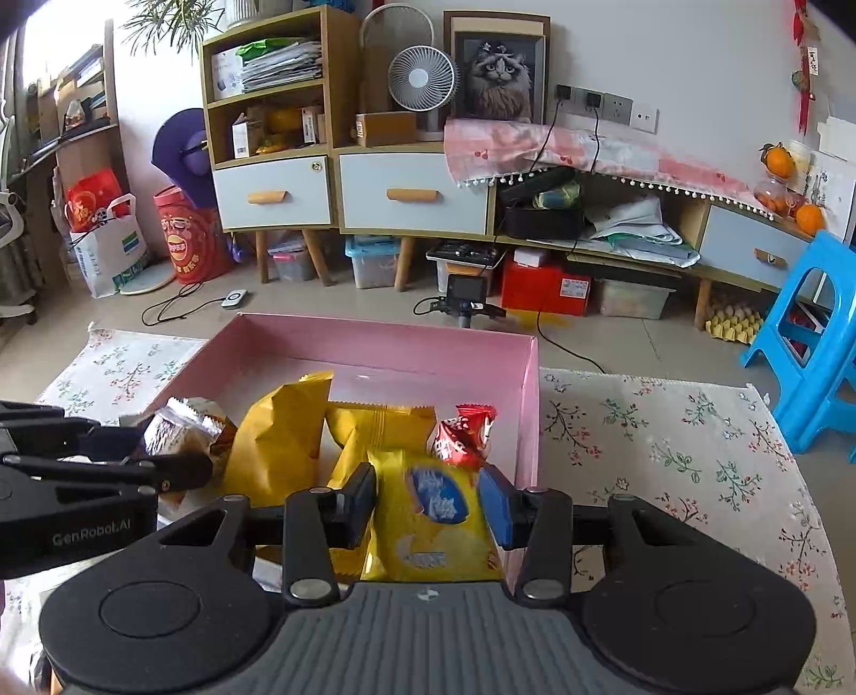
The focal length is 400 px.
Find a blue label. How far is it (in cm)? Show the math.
Pixel: (444, 505)
Opposite edges: (429, 468), (450, 524)
Apparent span = √((450 - 429)² + (524 - 468)²) = 60 px
Physical span ≈ 1.9 cm
Distance = focal length · physical span / apparent span = 400 · 1.9 / 60 = 12.7 cm
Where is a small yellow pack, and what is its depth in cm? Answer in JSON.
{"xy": [432, 534], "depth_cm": 11.3}
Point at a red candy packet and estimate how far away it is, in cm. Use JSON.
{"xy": [461, 430], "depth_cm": 22.2}
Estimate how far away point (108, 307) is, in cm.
114.0
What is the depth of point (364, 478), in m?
0.115
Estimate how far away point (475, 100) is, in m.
0.911
